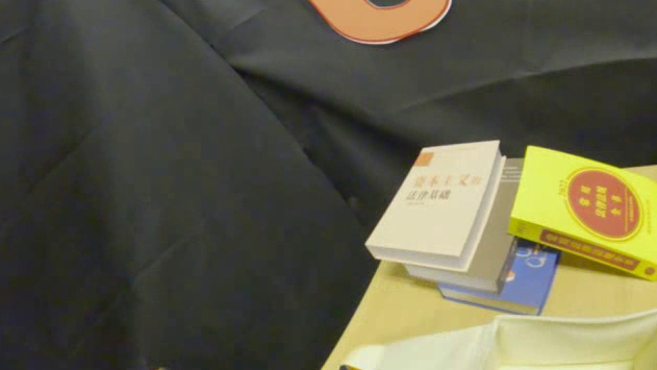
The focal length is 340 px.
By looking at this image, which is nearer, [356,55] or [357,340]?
[357,340]

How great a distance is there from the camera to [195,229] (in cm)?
73.0

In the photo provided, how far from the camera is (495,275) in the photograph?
1.290ft

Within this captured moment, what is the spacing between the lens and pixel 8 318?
0.416 meters

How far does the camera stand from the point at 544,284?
1.221 feet

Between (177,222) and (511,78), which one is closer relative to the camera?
(511,78)

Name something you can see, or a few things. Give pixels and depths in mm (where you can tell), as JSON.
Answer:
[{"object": "blue book", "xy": [527, 279], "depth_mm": 392}, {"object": "beige book", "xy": [437, 202], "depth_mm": 515}, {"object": "yellow book", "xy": [589, 208]}]

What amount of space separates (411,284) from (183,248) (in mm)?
510

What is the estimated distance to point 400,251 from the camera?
486mm

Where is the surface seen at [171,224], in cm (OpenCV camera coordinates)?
(-35.4, 9.8, 69.7)

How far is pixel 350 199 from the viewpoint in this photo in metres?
0.991

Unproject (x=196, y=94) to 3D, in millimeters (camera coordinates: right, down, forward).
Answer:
(-305, -261, 741)

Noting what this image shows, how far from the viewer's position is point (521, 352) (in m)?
0.276

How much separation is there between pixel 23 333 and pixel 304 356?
79.3 centimetres

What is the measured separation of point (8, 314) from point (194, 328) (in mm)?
473

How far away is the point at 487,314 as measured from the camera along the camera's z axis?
1.356ft

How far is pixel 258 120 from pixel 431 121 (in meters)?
0.423
